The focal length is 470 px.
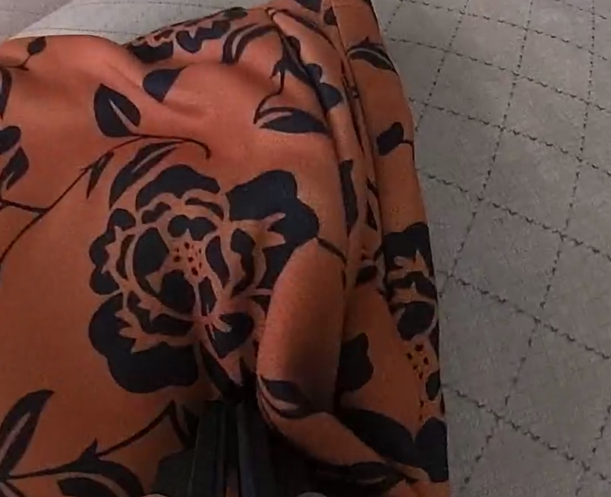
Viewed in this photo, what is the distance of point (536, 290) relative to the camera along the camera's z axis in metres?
0.137

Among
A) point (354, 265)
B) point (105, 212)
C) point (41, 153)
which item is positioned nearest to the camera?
point (354, 265)

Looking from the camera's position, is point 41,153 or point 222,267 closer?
point 222,267

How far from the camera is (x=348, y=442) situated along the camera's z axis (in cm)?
9.3

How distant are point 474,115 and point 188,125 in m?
0.112

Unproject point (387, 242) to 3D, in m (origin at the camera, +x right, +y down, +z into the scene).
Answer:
(0.022, -0.002, 0.126)

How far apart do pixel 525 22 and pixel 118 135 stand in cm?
19.2

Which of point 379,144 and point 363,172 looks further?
point 379,144

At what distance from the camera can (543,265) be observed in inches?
5.52

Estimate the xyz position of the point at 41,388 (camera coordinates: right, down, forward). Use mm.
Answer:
(-68, 36, 103)

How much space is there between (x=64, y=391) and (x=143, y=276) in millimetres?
37

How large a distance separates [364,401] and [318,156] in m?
0.058

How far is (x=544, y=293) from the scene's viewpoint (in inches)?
5.34

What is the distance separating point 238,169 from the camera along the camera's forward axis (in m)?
0.120

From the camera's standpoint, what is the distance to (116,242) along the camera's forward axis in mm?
124

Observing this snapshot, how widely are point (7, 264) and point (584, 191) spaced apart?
19.7 cm

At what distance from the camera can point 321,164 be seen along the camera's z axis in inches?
4.34

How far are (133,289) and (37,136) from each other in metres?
0.089

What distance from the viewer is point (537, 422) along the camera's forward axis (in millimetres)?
118

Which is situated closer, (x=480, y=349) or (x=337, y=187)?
(x=337, y=187)

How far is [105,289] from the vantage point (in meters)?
0.119

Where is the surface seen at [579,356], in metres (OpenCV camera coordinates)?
(0.086, 0.030, 0.124)

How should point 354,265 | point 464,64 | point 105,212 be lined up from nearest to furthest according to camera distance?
point 354,265 → point 105,212 → point 464,64
